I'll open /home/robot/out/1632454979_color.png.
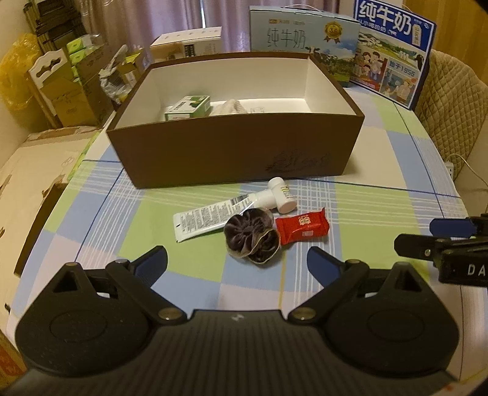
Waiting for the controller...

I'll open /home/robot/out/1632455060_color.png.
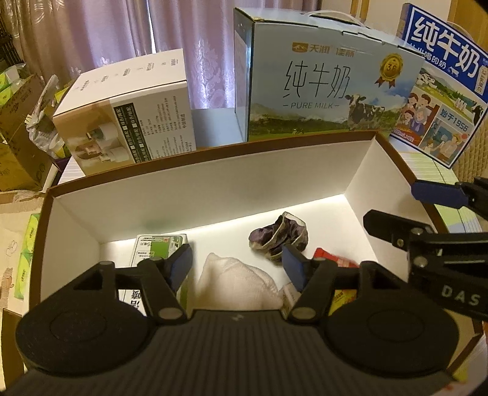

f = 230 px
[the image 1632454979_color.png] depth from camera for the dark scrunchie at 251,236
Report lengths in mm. Approximately 246 mm.
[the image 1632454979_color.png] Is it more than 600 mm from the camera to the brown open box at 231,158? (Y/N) N.
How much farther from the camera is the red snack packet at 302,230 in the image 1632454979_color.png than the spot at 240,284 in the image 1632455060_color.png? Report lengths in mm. 78 mm.
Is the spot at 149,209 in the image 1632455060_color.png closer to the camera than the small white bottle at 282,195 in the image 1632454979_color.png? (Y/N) Y.
